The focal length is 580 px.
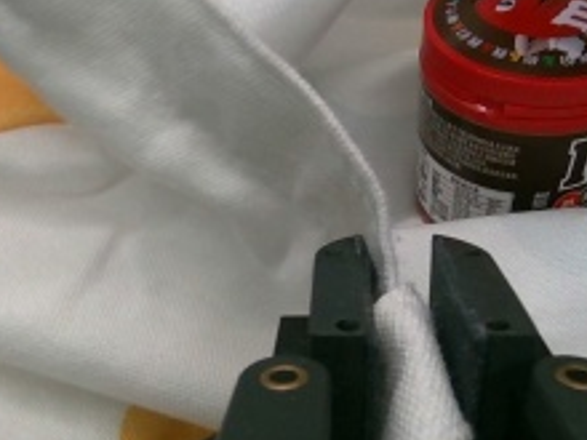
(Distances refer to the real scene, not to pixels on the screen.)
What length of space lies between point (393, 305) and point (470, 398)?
0.78 inches

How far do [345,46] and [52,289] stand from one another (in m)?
0.159

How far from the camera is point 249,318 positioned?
128 mm

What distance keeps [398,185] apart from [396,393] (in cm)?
14.6

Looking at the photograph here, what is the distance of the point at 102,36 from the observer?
0.100 meters

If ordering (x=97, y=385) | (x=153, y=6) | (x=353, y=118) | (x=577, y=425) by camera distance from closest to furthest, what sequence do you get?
(x=577, y=425) < (x=153, y=6) < (x=97, y=385) < (x=353, y=118)

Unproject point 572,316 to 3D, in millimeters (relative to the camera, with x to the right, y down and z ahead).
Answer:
(61, 21, 121)

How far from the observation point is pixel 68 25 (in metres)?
0.100

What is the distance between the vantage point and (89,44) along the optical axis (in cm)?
10.1

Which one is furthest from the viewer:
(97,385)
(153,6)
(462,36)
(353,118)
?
(353,118)

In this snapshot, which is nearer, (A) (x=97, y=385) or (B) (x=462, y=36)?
(A) (x=97, y=385)

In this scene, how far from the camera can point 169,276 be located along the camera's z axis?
0.133 meters

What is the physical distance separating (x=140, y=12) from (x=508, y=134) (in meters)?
0.098

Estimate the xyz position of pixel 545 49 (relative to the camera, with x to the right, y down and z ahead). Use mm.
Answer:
(64, -43, 144)

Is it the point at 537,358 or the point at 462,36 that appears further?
the point at 462,36

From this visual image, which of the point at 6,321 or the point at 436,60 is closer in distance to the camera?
the point at 6,321

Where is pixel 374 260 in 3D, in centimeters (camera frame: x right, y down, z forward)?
(1.4, 0.7, 10.0)

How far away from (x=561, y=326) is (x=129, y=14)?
4.09 inches

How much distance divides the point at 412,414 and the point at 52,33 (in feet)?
0.275

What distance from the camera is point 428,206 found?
0.194 meters

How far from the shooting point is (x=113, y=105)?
10.8 cm

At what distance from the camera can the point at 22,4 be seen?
0.325 feet

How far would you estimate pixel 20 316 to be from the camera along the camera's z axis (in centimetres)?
12.0
